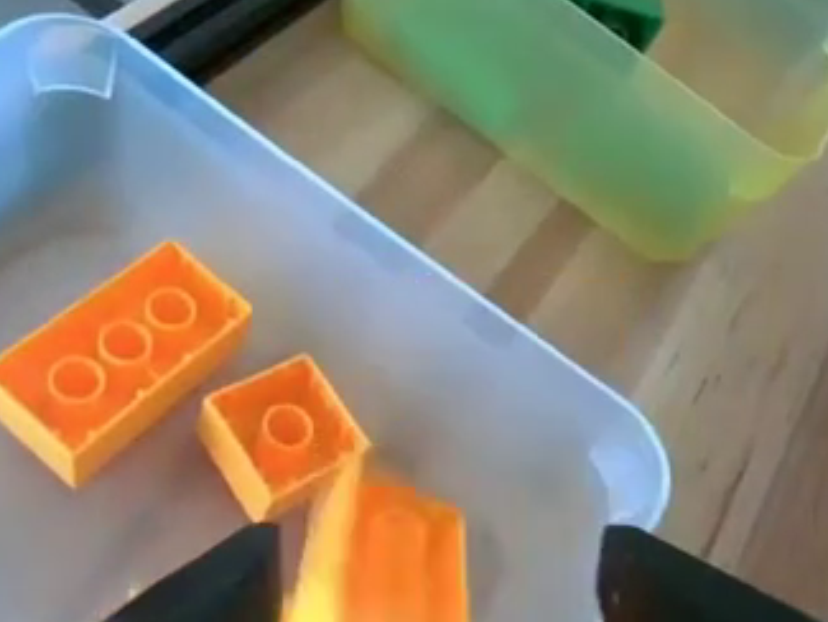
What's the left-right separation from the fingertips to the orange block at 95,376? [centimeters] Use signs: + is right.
-8.0
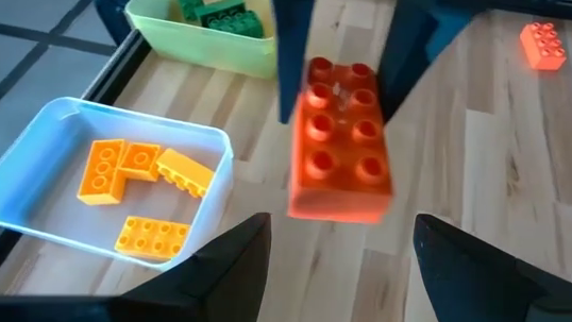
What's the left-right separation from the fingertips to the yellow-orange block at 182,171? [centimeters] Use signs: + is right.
-13.8
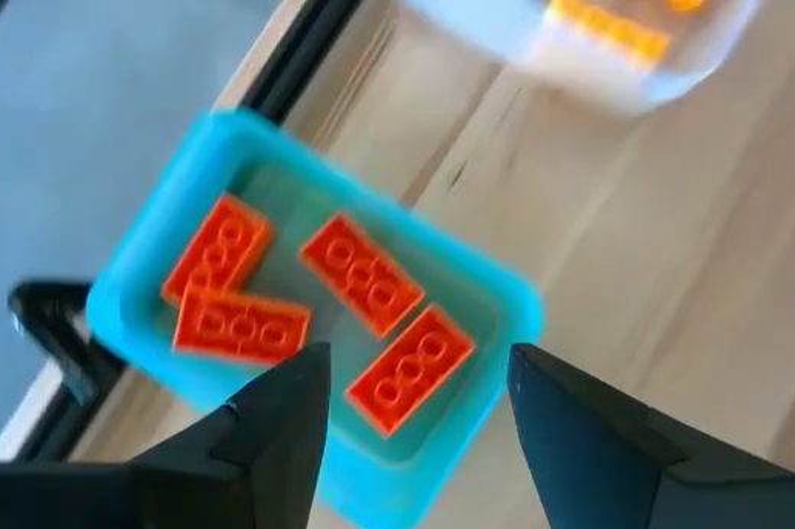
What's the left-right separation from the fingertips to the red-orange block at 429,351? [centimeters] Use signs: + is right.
+1.3
